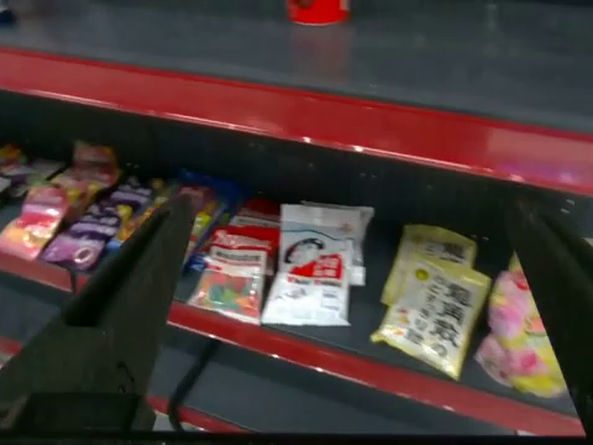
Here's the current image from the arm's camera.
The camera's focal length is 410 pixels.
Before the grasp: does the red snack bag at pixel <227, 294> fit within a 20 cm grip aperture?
Yep
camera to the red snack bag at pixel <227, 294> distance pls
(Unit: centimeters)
64.9 cm
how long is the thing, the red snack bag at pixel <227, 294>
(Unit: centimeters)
15.4 cm
